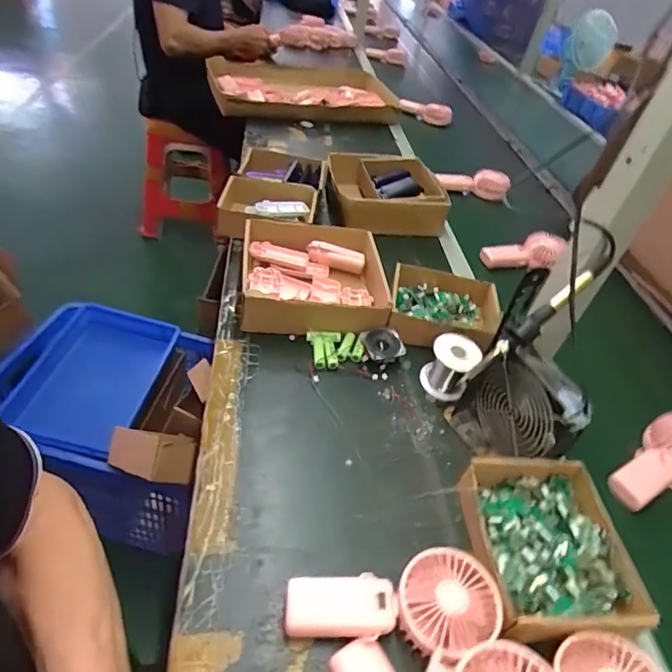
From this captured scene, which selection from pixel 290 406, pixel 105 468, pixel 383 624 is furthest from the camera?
pixel 105 468

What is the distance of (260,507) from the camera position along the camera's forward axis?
1.682 feet

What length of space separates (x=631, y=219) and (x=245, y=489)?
49.4 cm

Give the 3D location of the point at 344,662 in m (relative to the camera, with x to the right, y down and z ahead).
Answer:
(0.007, 0.270, 0.407)

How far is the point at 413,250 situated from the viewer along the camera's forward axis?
979mm

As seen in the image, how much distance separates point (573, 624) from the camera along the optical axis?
1.397 feet

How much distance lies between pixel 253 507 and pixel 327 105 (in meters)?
1.17

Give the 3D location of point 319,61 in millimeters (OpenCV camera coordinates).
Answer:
(-65, -1062, 1904)

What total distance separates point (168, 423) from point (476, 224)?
2.851 ft

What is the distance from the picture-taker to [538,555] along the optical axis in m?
0.48

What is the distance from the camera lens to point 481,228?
4.055 ft

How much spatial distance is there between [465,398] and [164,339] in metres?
0.80

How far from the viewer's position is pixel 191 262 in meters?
1.81

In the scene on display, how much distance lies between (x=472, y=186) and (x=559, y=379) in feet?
2.43

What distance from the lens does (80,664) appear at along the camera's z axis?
294mm

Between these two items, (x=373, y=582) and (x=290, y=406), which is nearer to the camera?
(x=373, y=582)

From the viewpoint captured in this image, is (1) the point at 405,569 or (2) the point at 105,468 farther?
(2) the point at 105,468

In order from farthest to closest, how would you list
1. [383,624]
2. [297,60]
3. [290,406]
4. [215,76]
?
[297,60] → [215,76] → [290,406] → [383,624]

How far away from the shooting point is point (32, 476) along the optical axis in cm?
36.9

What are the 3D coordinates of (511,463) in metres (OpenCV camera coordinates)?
(0.190, 0.139, 0.534)

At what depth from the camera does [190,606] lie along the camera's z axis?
1.413ft

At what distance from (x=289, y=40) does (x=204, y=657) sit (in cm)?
195.4
